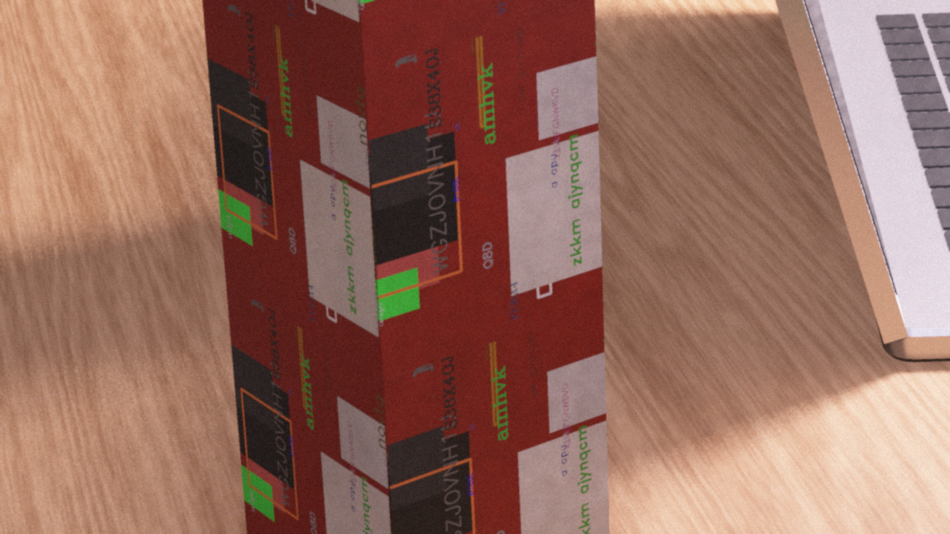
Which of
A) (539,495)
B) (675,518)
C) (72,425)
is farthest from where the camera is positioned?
(72,425)

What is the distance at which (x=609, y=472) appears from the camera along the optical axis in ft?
2.929

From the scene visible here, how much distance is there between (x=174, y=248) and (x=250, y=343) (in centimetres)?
29.9

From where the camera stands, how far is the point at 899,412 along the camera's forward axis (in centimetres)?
92.1

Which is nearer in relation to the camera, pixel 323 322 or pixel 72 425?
pixel 323 322

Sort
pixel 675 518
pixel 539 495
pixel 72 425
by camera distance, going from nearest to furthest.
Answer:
pixel 539 495 → pixel 675 518 → pixel 72 425

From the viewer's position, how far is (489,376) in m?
0.736

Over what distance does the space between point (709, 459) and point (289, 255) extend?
206 millimetres

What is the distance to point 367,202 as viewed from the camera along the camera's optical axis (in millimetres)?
700

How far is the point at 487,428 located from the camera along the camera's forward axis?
74.1 cm

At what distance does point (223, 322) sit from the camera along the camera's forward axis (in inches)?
39.56

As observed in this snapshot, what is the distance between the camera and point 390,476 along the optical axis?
727mm

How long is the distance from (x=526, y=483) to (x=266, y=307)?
8.0 cm

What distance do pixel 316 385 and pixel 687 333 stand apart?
259mm

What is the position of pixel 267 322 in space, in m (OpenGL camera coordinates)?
(-0.053, -0.014, -0.760)

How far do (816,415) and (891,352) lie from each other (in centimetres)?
4.7

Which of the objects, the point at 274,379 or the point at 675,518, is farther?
the point at 675,518

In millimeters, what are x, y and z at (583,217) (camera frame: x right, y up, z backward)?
(27, 12, -737)

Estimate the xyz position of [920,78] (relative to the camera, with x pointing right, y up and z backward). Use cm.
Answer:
(17.3, 7.4, -115.5)

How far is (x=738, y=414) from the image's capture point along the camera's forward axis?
36.42 inches

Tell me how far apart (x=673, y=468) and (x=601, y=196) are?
0.711ft

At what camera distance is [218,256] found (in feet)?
3.465

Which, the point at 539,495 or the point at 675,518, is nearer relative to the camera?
the point at 539,495
